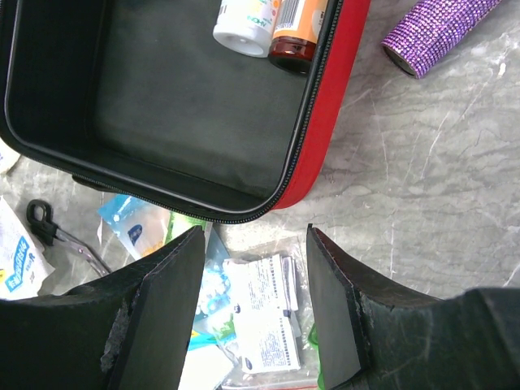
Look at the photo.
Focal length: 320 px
The off-center distance of the purple roll from the gripper centerline is 4 inches right.
The axial distance from the jaws to the white bottle is 6 inches.
Relative to the end effector, the white bottle falls on the left.
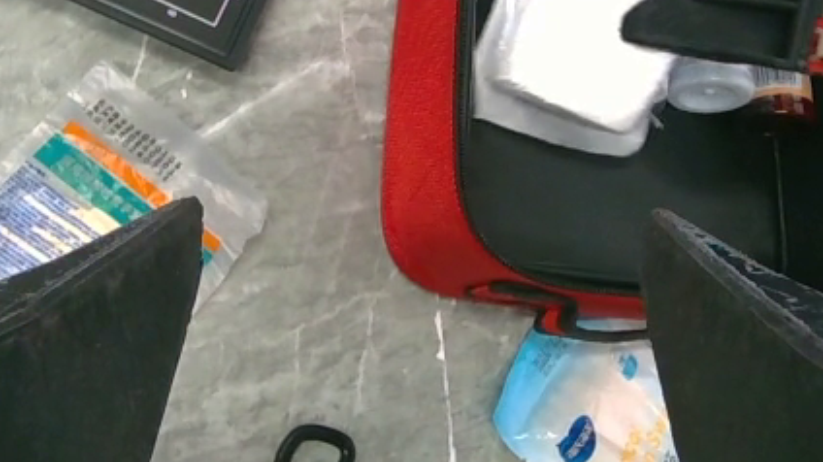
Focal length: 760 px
The off-center distance of the plastic packet located at [109, 156] from the gripper centerline is 5 inches left.
The axial distance from the jaws to the plastic packet located at [109, 156] is 4 inches.
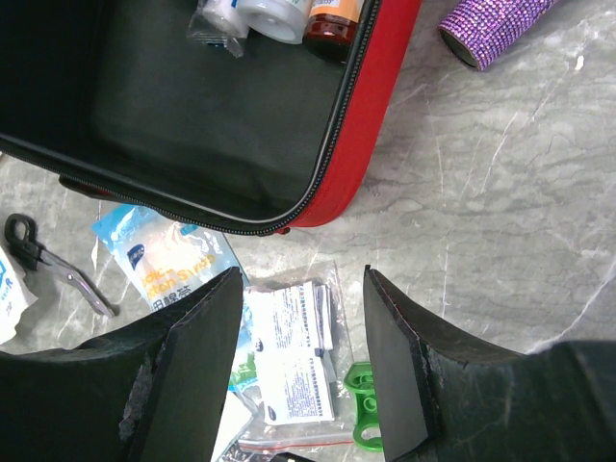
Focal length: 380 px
The off-center distance of the scissors from the gripper centerline is 10 inches left.
The axial distance from the jaws to the scissors is 5 inches.
